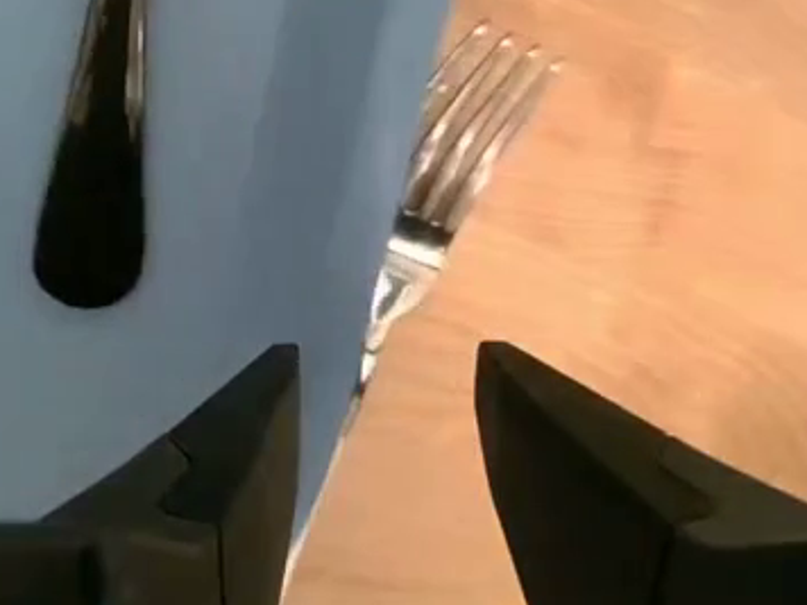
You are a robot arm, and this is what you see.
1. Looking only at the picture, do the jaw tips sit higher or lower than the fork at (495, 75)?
lower
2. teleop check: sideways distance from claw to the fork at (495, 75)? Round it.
right by 1 inch
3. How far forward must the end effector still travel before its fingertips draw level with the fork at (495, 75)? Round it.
approximately 2 inches
